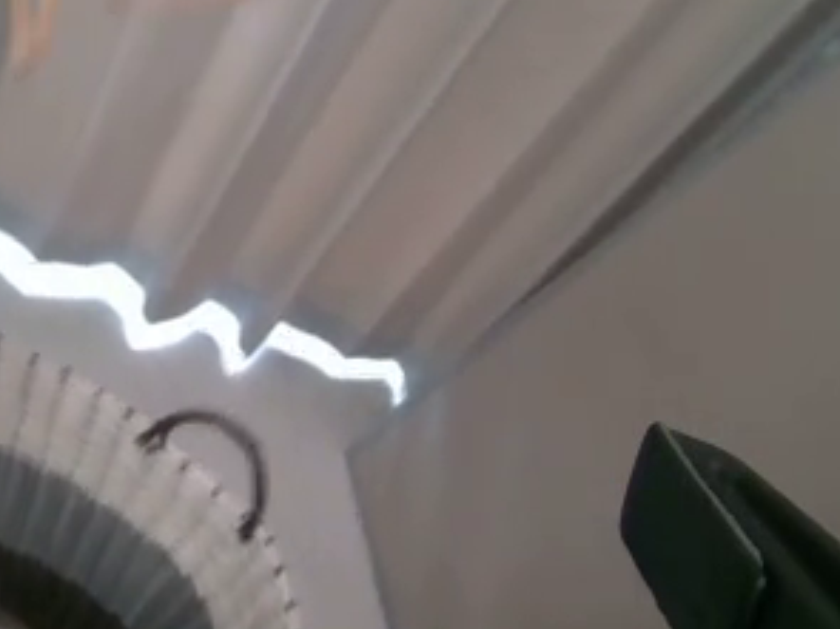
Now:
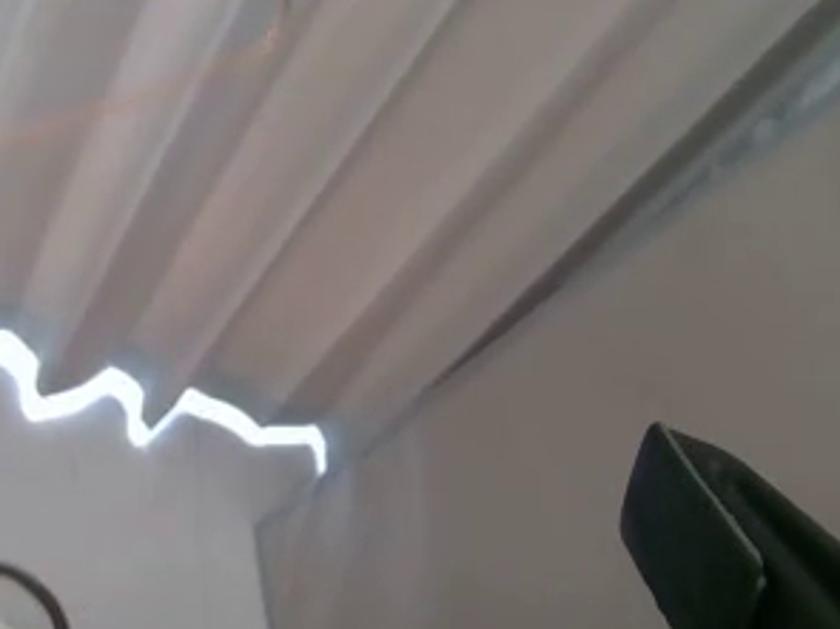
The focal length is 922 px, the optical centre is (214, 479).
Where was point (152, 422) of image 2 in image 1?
[247, 353]
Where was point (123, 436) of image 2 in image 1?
[218, 368]
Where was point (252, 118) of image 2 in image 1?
[361, 51]
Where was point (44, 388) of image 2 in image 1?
[152, 316]
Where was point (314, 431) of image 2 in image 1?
[392, 363]
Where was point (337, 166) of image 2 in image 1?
[436, 97]
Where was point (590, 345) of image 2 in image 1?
[676, 251]
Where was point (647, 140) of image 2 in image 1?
[720, 66]
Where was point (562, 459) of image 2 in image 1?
[654, 354]
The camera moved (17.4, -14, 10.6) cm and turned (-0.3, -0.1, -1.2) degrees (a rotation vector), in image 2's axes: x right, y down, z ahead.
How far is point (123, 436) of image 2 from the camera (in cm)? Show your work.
Same point in image 1: (218, 368)
Lens distortion: small
Without the rotation = (218, 368) rotated by (0.3, 0.1, 1.2) degrees = (222, 363)
Shift in x = 222 - 123 = 99 px
Pixels from centre = 222 - 214 = 8 px
Depth = (focal length · move right - pixels from centre · move ahead) / shift = (922 · 17.4 - 8 · 10.6) / 99 = (16042.8 - 84.8) / 99 = 15958 / 99 = 161.2 cm
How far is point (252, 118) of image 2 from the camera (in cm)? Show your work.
Same point in image 1: (361, 51)
Lens distortion: small
Without the rotation = (361, 51) rotated by (0.3, 0.1, 1.2) degrees = (372, 48)
Shift in x = 372 - 252 = 120 px
Pixels from centre = 372 - 214 = 158 px
Depth = (focal length · move right - pixels from centre · move ahead) / shift = (922 · 17.4 - 158 · 10.6) / 120 = (16042.8 - 1674.8) / 120 = 14368 / 120 = 119.7 cm
